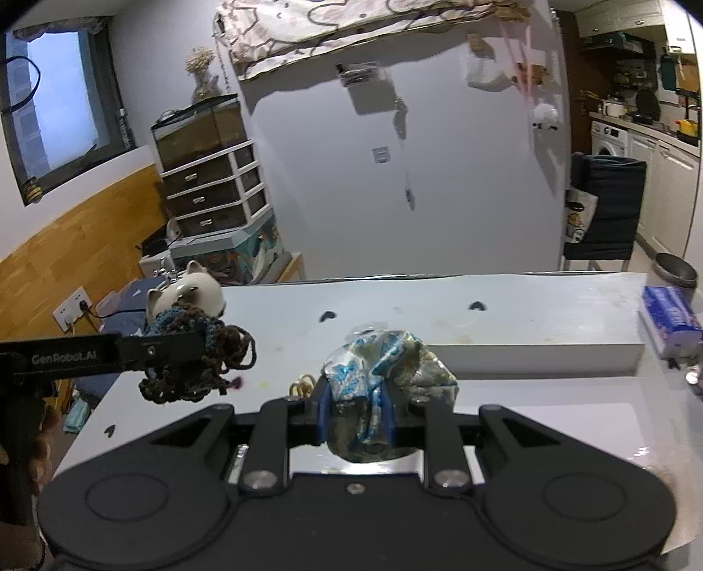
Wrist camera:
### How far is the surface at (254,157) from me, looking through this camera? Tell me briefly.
Approximately 1.119m.

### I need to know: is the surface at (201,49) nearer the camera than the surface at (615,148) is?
Yes

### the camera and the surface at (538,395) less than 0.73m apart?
Yes

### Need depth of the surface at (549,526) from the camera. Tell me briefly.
I'd estimate 0.038m.

